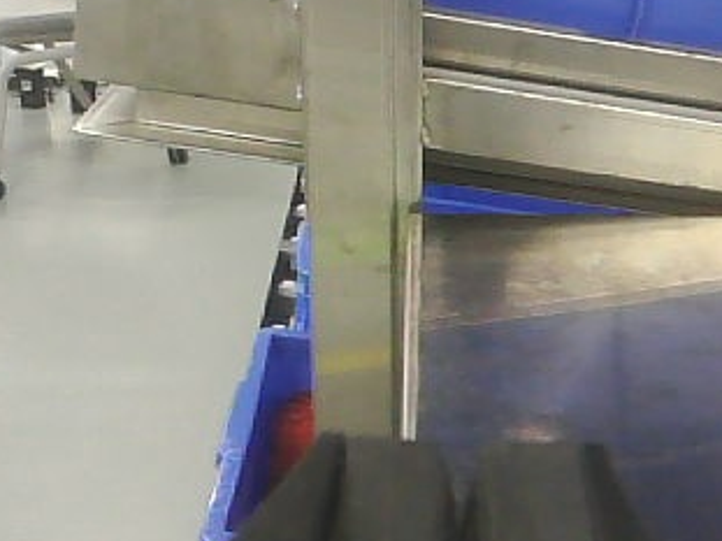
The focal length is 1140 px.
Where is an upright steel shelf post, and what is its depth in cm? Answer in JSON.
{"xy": [356, 91], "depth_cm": 61.4}
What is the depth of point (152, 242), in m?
2.885
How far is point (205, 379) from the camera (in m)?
2.126
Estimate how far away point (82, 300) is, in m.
2.529
